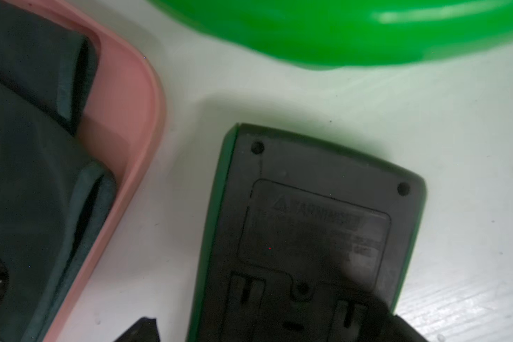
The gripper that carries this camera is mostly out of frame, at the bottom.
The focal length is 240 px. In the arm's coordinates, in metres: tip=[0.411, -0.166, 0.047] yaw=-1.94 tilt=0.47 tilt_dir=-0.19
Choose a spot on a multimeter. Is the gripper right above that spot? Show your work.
Multimeter: at (308, 241)
Spot straight below the gripper: (269, 326)
Offset right in the picture ≈ 0.015 m
Offset up in the picture ≈ 0.033 m
Picture right, in the arm's axes = (cos(yaw), sin(yaw)) = (cos(-1.94), sin(-1.94)) = (-0.361, -0.933)
Picture up, in the arm's axes = (-sin(yaw), cos(yaw)) = (0.933, -0.361)
Move = offset right × picture right + offset up × picture up = 0.015 × (-0.361, -0.933) + 0.033 × (0.933, -0.361) = (0.025, -0.026) m
Target = tip + move = (0.411, -0.166) + (0.025, -0.026) = (0.436, -0.192) m
Length of the move = √(0.025² + (-0.026)²) = 0.036 m
Lined up (within 0.02 m)? 0.036 ≥ 0.02, so no
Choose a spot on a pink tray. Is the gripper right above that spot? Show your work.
Pink tray: at (140, 133)
Spot straight below the gripper: (269, 326)
Offset right in the picture ≈ -0.073 m
Offset up in the picture ≈ 0.081 m
Picture right, in the arm's axes = (cos(yaw), sin(yaw)) = (cos(-1.94), sin(-1.94)) = (-0.361, -0.933)
Picture up, in the arm's axes = (-sin(yaw), cos(yaw)) = (0.933, -0.361)
Move = offset right × picture right + offset up × picture up = -0.073 × (-0.361, -0.933) + 0.081 × (0.933, -0.361) = (0.102, 0.039) m
Target = tip + move = (0.411, -0.166) + (0.102, 0.039) = (0.513, -0.127) m
Length of the move = √(0.102² + 0.039²) = 0.109 m
Lined up (within 0.02 m)? 0.109 ≥ 0.02, so no
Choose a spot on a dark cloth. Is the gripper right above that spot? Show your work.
Dark cloth: at (9, 151)
Spot straight below the gripper: (269, 326)
Offset right in the picture ≈ -0.143 m
Offset up in the picture ≈ 0.071 m
Picture right, in the arm's axes = (cos(yaw), sin(yaw)) = (cos(-1.94), sin(-1.94)) = (-0.361, -0.933)
Picture up, in the arm's axes = (-sin(yaw), cos(yaw)) = (0.933, -0.361)
Move = offset right × picture right + offset up × picture up = -0.143 × (-0.361, -0.933) + 0.071 × (0.933, -0.361) = (0.118, 0.108) m
Target = tip + move = (0.411, -0.166) + (0.118, 0.108) = (0.529, -0.058) m
Length of the move = √(0.118² + 0.108²) = 0.160 m
Lined up (within 0.02 m)? 0.160 ≥ 0.02, so no
